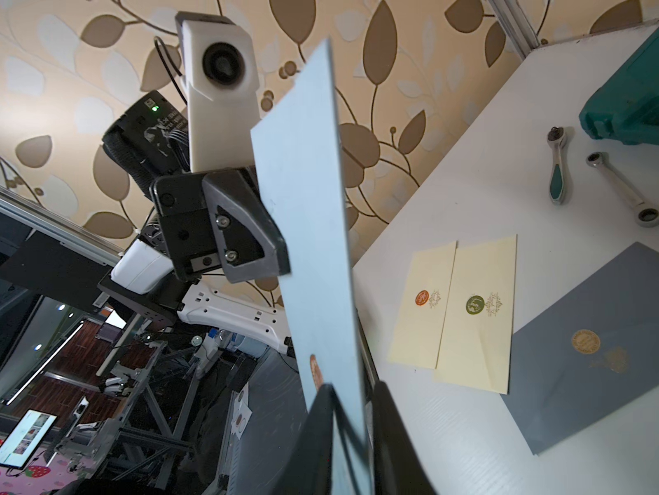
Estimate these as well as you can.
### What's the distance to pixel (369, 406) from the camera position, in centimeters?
The camera depth at pixel (369, 406) is 21.0 centimeters.

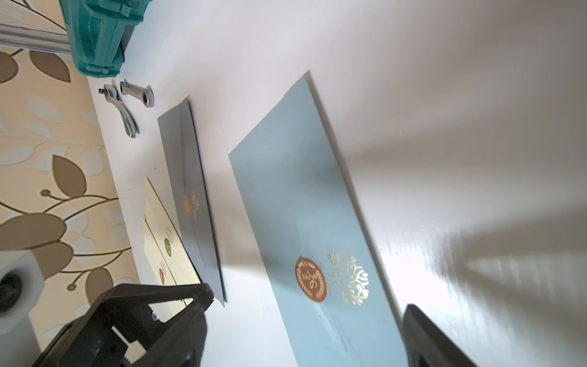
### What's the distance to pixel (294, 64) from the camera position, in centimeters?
The camera depth at pixel (294, 64) is 13.9 centimeters.

